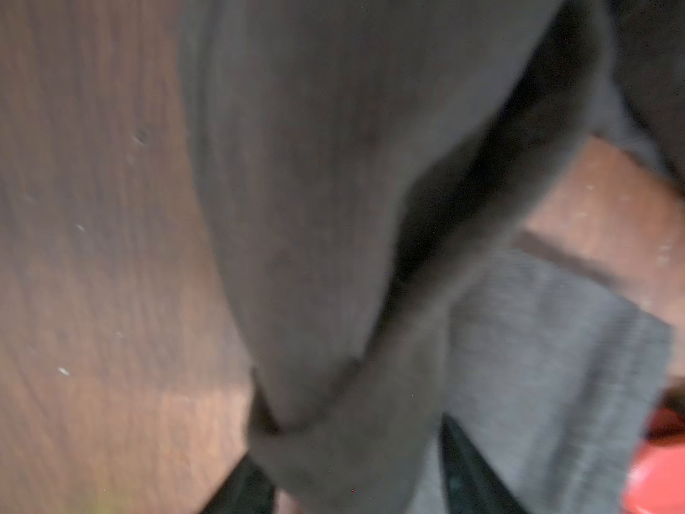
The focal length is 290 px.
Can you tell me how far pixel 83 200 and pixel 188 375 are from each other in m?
0.070

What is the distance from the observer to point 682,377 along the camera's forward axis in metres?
0.116

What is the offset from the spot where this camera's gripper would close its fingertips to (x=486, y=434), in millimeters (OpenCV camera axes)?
(54, 15, 21)

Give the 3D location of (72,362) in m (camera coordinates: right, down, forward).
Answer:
(-0.105, 0.039, 0.119)

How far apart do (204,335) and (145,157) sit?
0.062m

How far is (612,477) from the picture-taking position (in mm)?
108

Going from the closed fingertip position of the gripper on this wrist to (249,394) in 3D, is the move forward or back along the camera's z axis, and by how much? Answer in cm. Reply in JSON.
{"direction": "forward", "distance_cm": 2.9}

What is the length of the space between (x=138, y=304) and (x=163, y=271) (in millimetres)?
16

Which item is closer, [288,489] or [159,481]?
[288,489]

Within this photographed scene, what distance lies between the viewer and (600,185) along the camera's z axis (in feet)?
0.329

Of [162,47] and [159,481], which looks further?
[159,481]

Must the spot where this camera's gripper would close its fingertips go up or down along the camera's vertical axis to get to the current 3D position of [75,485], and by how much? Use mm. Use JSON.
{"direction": "down", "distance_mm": 40}

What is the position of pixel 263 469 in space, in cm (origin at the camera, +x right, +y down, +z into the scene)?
(-2.0, 5.1, 7.4)

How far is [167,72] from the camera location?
0.096m

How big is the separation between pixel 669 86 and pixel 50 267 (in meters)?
0.212

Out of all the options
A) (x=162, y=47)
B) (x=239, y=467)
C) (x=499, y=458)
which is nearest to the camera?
(x=239, y=467)

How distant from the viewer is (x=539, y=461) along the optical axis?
0.116 m

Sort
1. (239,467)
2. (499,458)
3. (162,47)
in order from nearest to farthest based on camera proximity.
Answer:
1. (239,467)
2. (162,47)
3. (499,458)

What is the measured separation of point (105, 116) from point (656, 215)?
198 mm

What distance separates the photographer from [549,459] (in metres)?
0.115

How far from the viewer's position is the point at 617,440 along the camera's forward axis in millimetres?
106

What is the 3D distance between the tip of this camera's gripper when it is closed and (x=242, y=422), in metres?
0.059

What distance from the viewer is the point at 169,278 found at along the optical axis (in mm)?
111

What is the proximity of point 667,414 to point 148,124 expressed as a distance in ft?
0.754

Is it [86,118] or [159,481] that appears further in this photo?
[159,481]

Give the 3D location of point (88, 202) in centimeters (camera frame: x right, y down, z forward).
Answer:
(-8.6, -1.7, 10.5)

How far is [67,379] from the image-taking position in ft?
0.395
